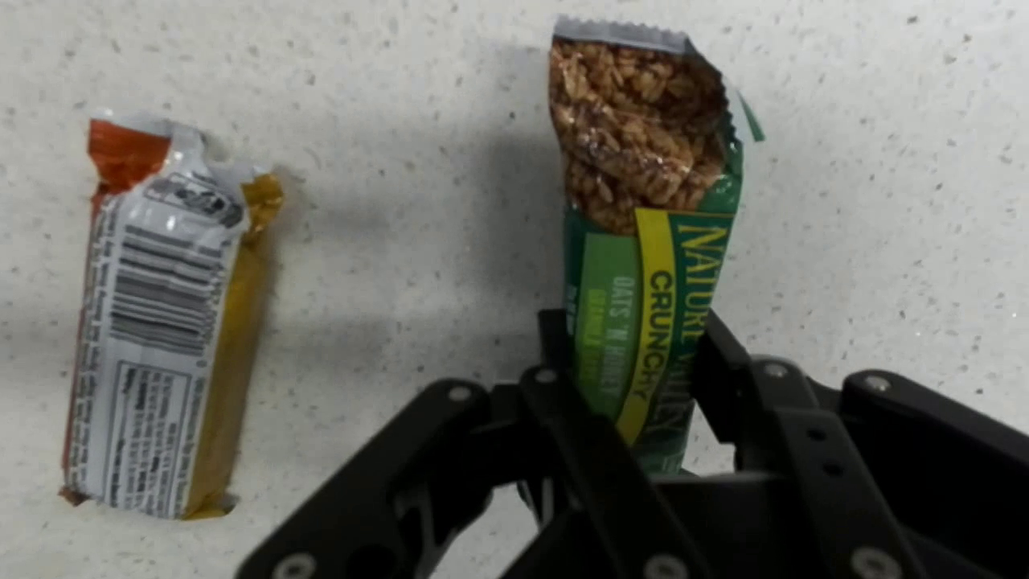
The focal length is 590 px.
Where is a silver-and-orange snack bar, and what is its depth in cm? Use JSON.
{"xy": [161, 322], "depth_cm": 15.3}
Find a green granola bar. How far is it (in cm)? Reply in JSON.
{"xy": [648, 256], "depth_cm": 13.1}
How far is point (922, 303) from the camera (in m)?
0.185
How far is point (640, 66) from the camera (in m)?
0.121
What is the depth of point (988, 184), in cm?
17.3
